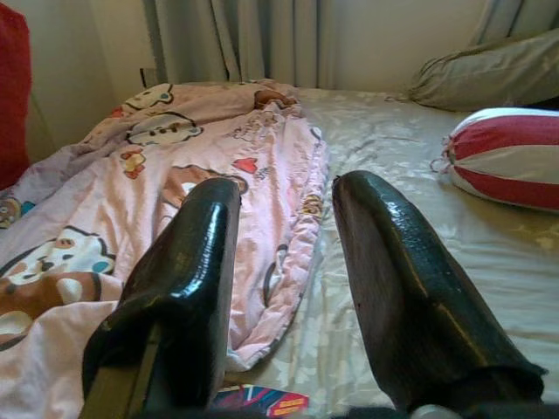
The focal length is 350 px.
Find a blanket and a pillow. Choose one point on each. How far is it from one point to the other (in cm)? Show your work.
Blanket: pixel (88, 209), depth ~ 74.1 cm
Pillow: pixel (501, 152), depth ~ 74.6 cm
Difference in the image plane ~ 88.3 cm
Depth difference = 74.6 - 74.1 = 0.5 cm
Total distance = sqrt(difference in the image plane**2 + depth difference**2) = sqrt(88.3**2 + 0.5**2) = 88.3 cm
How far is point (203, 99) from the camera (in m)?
1.150
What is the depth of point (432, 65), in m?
1.256
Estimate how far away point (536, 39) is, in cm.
116.6
